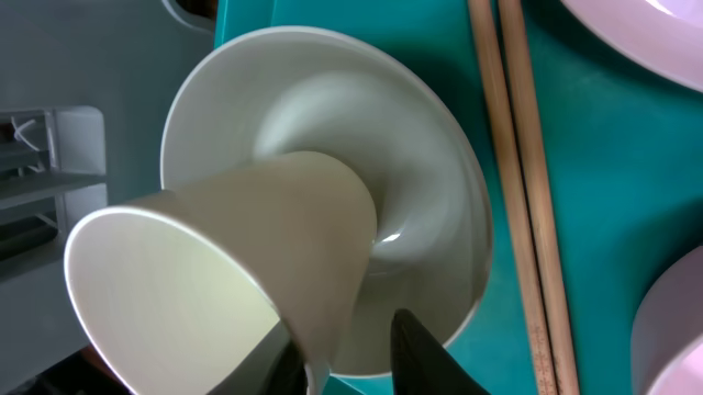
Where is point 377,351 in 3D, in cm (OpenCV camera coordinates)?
(1.0, 5.6, 12.7)

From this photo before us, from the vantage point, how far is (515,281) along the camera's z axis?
0.470 ft

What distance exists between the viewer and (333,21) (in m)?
0.14

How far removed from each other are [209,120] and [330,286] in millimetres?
83

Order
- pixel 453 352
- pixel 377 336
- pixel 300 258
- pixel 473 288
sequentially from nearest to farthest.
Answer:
pixel 300 258 → pixel 473 288 → pixel 377 336 → pixel 453 352

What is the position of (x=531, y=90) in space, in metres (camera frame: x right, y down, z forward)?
(0.060, -0.035, 0.117)

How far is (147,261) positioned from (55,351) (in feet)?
0.31

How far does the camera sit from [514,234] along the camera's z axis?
132 mm

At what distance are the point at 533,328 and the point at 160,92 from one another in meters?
0.18

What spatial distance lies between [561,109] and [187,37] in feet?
0.49

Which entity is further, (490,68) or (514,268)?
(514,268)

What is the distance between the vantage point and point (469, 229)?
0.411ft

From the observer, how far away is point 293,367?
2.90 inches

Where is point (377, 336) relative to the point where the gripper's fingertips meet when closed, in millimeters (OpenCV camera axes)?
(11, 17, 38)

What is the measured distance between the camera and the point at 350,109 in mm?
141

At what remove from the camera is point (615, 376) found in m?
0.14

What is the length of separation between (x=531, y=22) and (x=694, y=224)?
0.276ft

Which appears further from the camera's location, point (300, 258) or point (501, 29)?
point (501, 29)

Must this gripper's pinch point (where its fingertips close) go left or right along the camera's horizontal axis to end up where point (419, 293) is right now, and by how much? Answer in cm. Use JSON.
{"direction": "right", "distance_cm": 2.7}

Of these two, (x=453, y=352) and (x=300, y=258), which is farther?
(x=453, y=352)

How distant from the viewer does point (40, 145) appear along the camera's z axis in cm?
12.6

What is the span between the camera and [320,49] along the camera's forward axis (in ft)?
0.35

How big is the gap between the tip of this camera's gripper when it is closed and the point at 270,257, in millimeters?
33

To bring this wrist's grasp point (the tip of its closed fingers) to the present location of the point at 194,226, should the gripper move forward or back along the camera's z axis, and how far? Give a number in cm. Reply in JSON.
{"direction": "back", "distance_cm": 2.4}

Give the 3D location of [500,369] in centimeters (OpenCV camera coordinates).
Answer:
(6.8, 7.8, 15.9)

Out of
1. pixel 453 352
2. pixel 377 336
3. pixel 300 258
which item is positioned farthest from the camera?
pixel 453 352

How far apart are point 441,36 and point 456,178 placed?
0.05 meters
